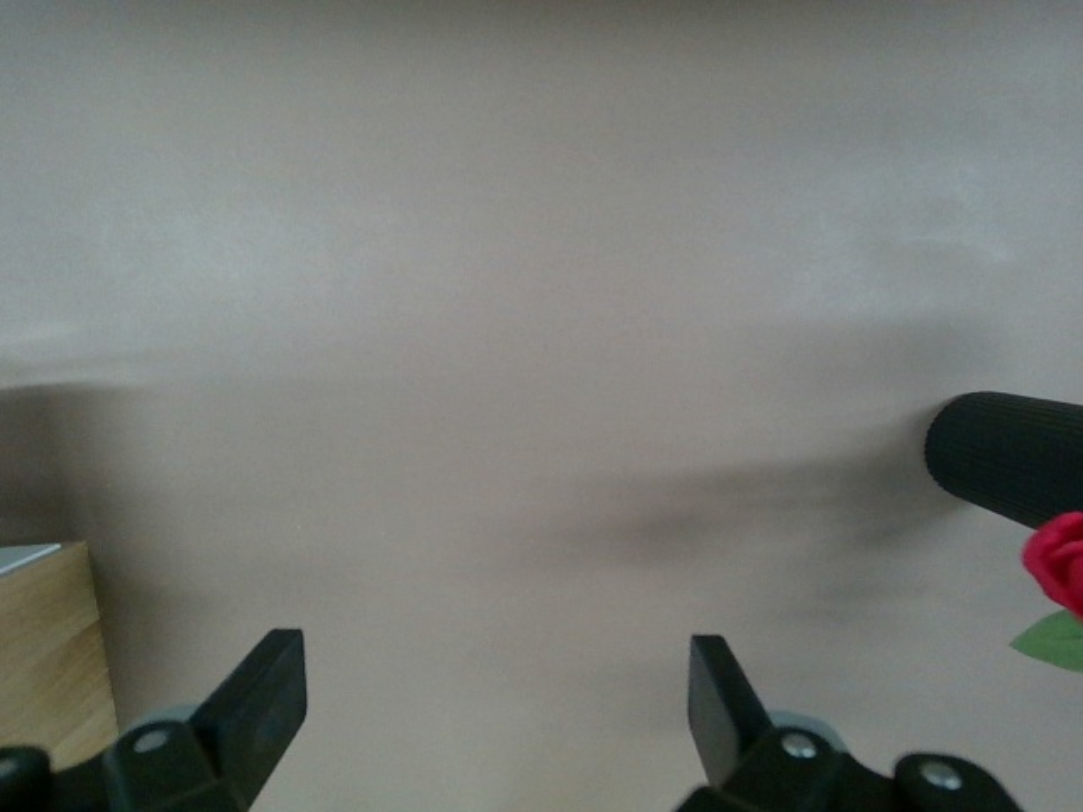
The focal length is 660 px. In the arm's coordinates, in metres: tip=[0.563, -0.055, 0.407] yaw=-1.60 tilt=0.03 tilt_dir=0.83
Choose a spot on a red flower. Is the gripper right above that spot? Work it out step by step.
Red flower: pixel (1055, 548)
Spot straight below the gripper: (539, 432)
Gap right in the image ≈ 0.242 m
Gap up in the image ≈ -0.020 m
Image right, in the arm's axes = (cos(yaw), sin(yaw)) = (cos(-1.60), sin(-1.60)) = (-0.029, -1.000)
Image up, in the arm's axes = (-sin(yaw), cos(yaw)) = (1.000, -0.029)
Move = gap right × image right + gap up × image up = 0.242 × (-0.029, -1.000) + (-0.020) × (1.000, -0.029) = (-0.027, -0.241) m
Target = tip + move = (0.563, -0.055) + (-0.027, -0.241) = (0.536, -0.296) m
Distance to move = √((-0.027)² + (-0.241)²) = 0.243 m
Lined up (within 0.02 m)? 0.243 ≥ 0.02, so no
